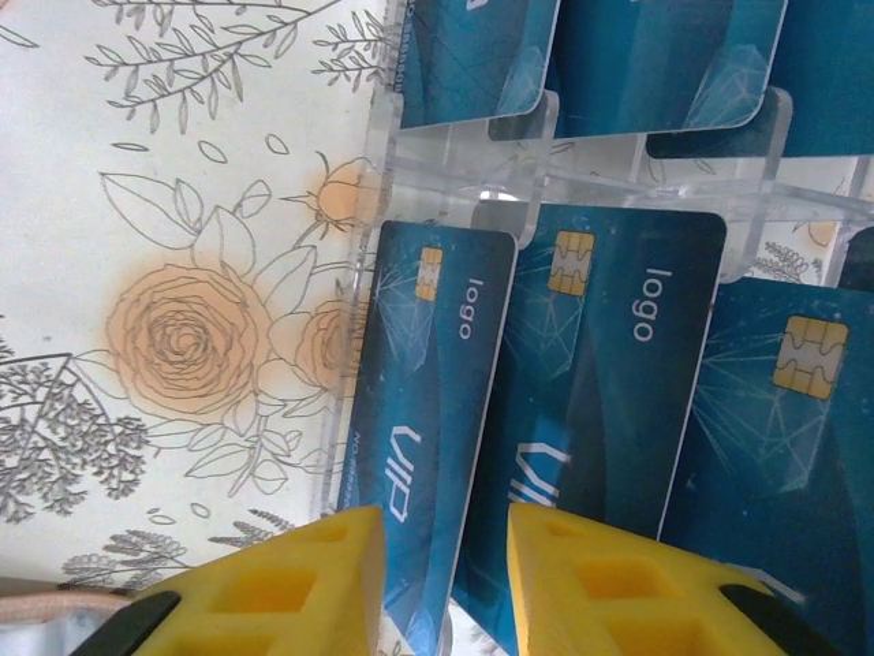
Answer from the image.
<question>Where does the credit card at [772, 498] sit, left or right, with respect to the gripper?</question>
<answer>Right.</answer>
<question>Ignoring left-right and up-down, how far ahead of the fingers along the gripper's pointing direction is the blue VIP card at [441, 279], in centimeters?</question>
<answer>3.2 centimetres.</answer>
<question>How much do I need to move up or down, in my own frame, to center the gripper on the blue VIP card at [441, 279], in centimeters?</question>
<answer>Up 3.5 centimetres.</answer>
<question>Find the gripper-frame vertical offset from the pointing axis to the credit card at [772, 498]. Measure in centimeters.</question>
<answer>Up 1.6 centimetres.</answer>
